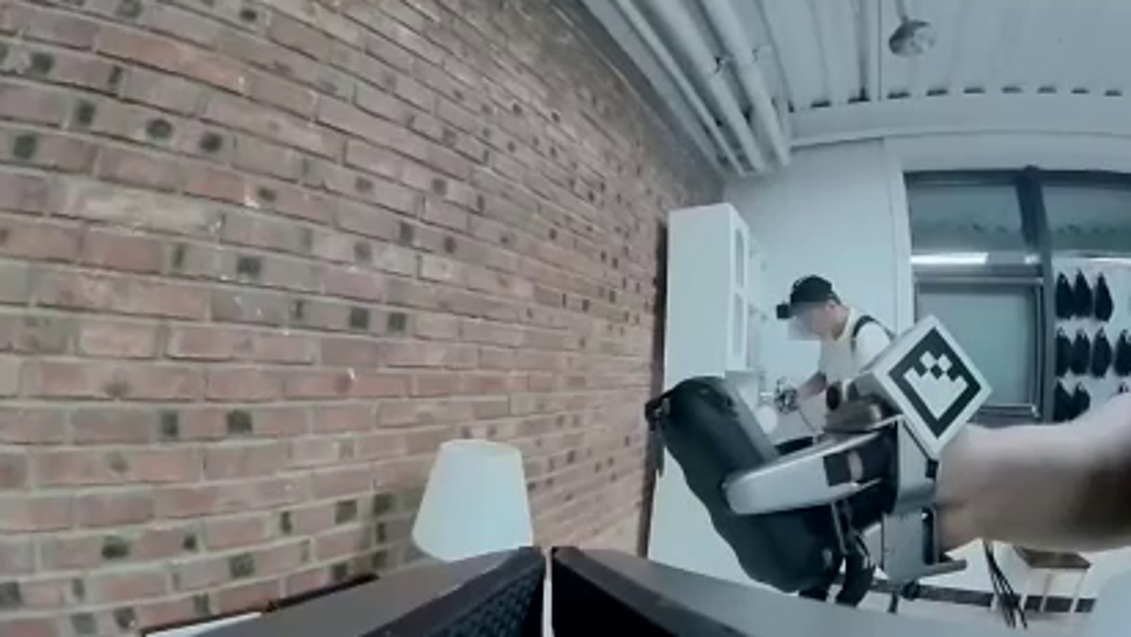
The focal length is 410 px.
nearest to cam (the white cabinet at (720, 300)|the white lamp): white lamp
